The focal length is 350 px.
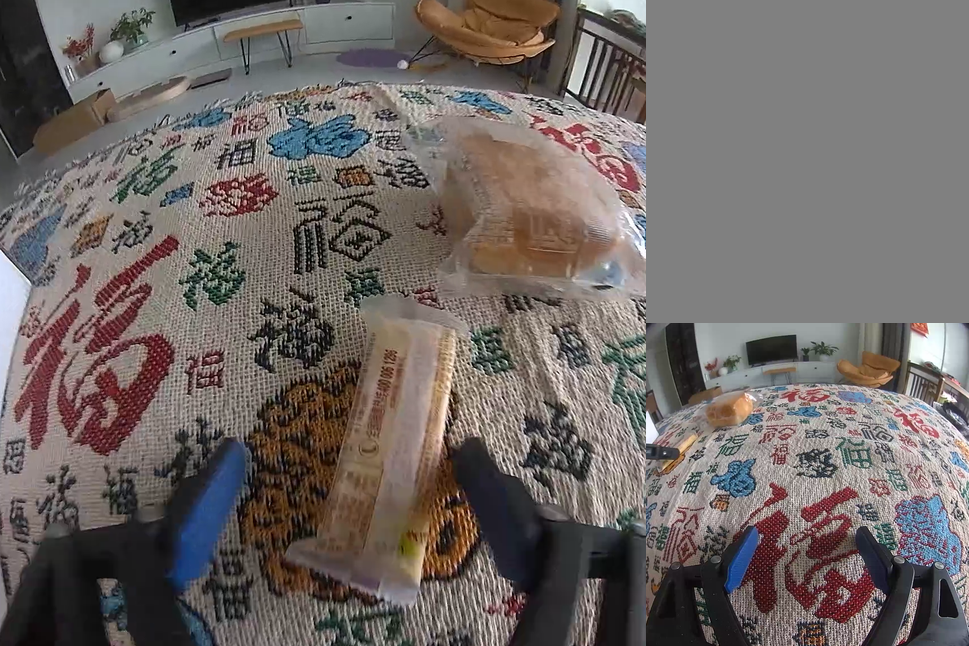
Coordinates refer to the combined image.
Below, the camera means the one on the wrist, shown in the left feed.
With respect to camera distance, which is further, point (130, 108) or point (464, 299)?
point (130, 108)

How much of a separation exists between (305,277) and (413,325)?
0.059 meters

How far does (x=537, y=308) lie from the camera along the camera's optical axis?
13.9 cm

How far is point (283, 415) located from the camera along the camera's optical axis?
0.126 m

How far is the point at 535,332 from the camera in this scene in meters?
0.132

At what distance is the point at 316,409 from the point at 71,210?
27.4cm

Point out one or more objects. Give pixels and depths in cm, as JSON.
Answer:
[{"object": "tabletop", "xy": [288, 257], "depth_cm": 16.7}, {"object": "snack bar", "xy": [390, 449], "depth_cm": 10.1}, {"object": "bread bag", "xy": [531, 212], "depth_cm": 10.9}]

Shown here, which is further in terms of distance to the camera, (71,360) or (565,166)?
(71,360)

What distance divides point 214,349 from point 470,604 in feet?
0.467

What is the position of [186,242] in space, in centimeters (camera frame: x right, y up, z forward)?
(-7.7, 4.6, 18.1)

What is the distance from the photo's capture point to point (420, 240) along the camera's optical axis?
166 mm

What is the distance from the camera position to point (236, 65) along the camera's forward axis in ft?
5.927

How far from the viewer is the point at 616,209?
11.0 centimetres

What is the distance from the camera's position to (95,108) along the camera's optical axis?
159.6 cm

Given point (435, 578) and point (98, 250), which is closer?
point (435, 578)

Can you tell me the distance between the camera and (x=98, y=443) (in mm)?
126

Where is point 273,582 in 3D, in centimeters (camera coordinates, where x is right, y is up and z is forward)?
(-1.9, -8.8, 9.4)

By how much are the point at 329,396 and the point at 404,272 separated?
0.219 feet
